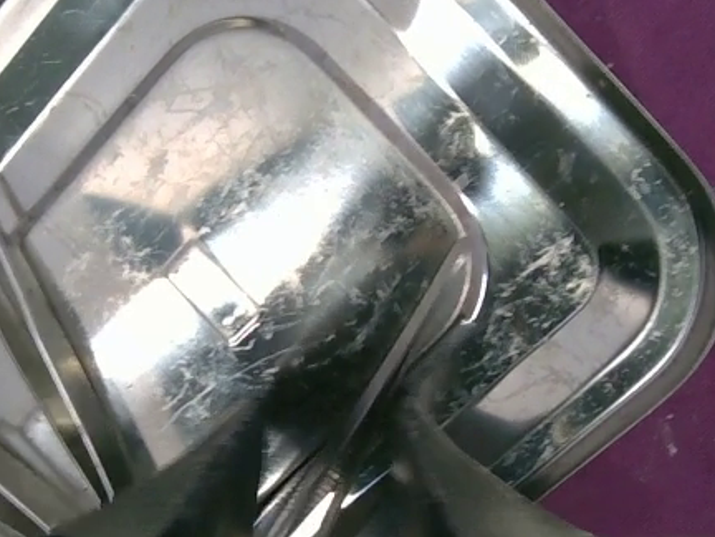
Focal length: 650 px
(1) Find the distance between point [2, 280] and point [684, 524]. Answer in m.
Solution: Around 0.173 m.
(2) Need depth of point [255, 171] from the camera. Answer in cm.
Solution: Around 14.8 cm.
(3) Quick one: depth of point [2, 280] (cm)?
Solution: Around 16.3 cm.
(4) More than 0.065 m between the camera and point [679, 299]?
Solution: Yes.
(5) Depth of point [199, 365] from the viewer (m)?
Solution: Around 0.155 m.
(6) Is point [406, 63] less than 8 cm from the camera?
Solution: No.
